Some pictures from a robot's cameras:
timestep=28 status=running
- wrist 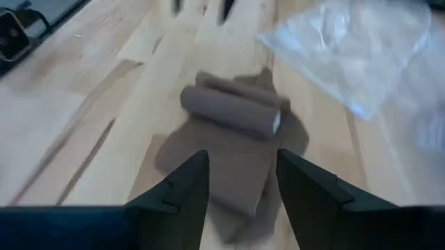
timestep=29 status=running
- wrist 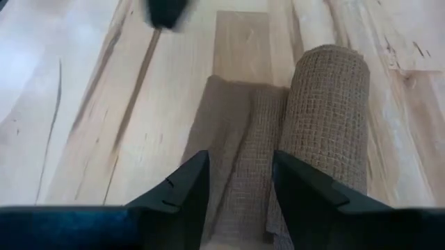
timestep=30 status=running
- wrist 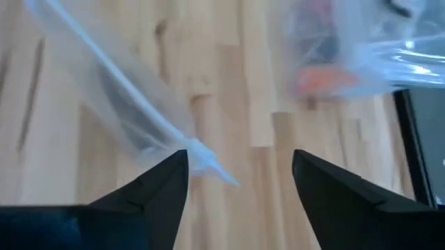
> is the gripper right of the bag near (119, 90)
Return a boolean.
true
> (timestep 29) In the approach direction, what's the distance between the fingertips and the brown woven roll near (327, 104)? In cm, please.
1.2
